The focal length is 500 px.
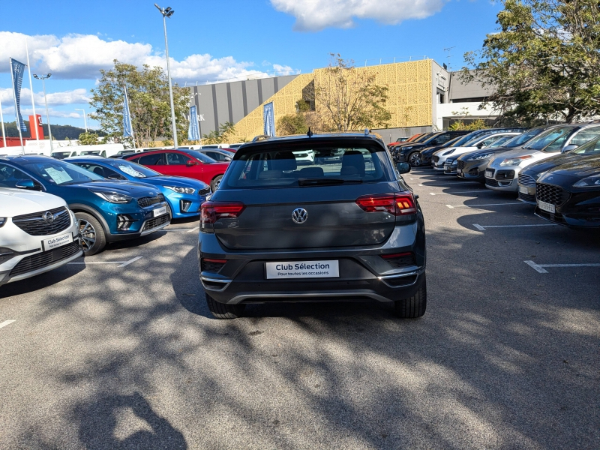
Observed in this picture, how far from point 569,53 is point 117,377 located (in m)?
21.5

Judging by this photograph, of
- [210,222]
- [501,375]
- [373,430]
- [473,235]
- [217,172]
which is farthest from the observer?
[217,172]

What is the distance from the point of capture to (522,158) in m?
11.5

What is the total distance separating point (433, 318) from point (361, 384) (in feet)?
4.54

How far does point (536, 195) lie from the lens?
764 centimetres

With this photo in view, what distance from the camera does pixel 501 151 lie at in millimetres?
13906

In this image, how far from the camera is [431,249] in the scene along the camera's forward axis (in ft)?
23.6

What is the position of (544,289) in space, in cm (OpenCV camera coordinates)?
(250, 66, 515)

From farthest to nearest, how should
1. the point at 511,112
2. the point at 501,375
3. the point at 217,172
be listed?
the point at 511,112 → the point at 217,172 → the point at 501,375

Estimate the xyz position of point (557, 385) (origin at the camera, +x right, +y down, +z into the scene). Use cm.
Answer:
(163, 101, 318)

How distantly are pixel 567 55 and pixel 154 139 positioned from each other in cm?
3567

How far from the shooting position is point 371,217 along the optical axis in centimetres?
370

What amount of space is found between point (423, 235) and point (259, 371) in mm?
1641

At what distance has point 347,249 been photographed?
3.71 meters

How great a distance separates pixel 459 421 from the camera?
2.84m

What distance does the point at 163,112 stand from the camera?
43844mm

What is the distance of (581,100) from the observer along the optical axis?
70.3ft

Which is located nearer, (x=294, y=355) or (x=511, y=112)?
(x=294, y=355)

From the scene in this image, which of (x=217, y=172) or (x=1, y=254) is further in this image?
(x=217, y=172)

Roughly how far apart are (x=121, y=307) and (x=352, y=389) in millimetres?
2932

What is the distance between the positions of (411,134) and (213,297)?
56.6 meters

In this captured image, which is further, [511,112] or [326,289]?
[511,112]

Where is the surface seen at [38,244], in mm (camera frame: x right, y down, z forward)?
(-2879, 219, 5535)
